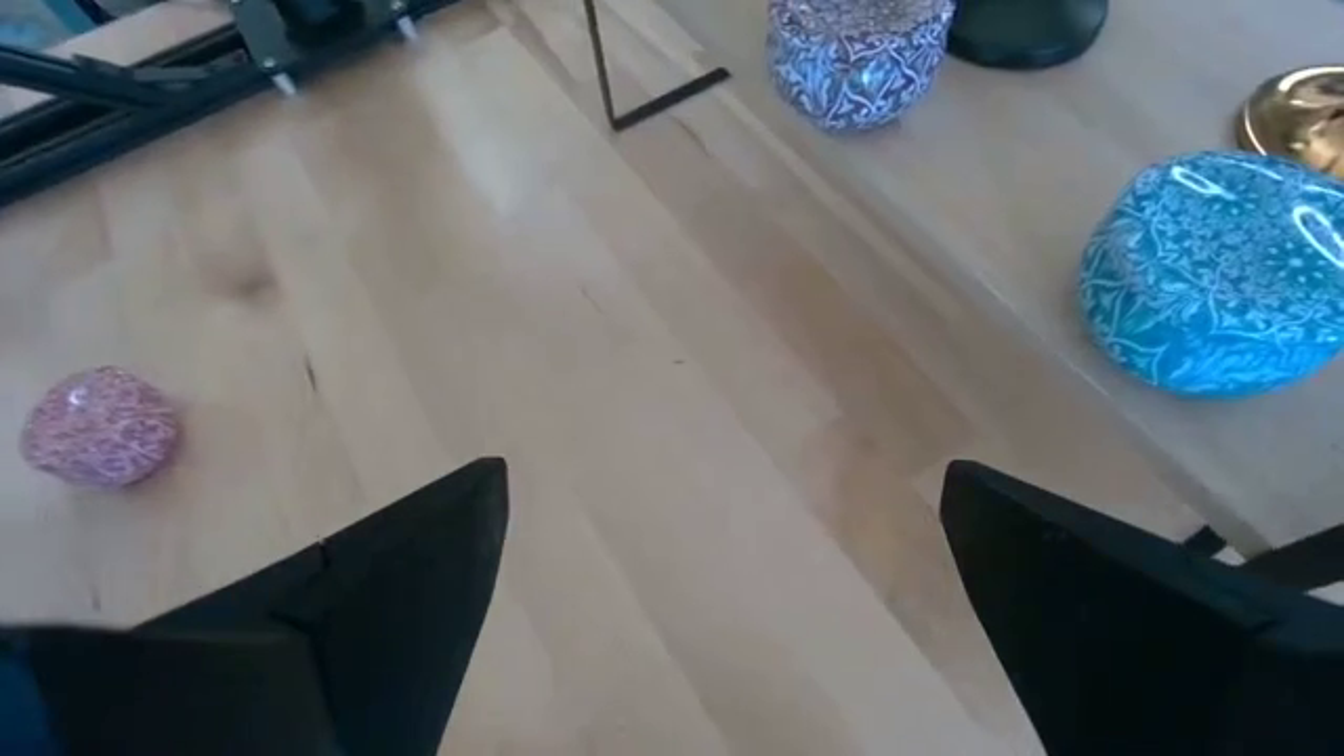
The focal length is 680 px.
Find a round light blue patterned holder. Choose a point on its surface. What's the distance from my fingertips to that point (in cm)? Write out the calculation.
Where the fingertips would meet: at (735, 493), depth ≈ 10.9 cm
Round light blue patterned holder: at (1210, 286), depth ≈ 16.1 cm
Forward = object depth - fingertip depth = 16.1 - 10.9 = 5.2 cm
Right of the fingertips ≈ 11.9 cm
Down from the fingertips ≈ -4.0 cm
Straight-line distance = √(forward² + right² + down²) = √(5.2² + 11.9² + (-4.0)²) = 13.6 cm
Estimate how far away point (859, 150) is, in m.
0.25
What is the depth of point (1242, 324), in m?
0.16
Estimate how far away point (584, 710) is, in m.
0.30
